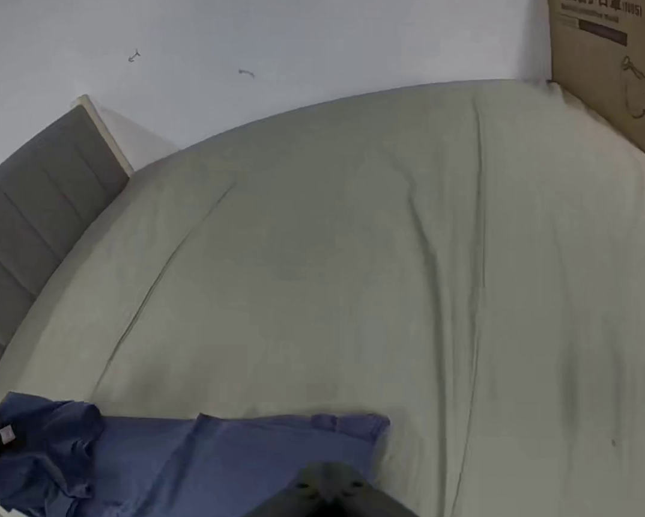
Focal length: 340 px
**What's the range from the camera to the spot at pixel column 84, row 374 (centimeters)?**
around 41.6 centimeters

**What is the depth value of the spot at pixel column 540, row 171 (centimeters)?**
around 46.4 centimeters

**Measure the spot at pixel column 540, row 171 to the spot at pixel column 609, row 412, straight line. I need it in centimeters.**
around 39.0 centimeters

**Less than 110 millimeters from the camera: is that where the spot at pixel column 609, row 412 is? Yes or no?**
no

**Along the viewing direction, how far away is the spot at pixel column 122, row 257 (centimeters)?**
around 64.8 centimeters

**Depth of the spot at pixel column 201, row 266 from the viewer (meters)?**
around 0.509 meters

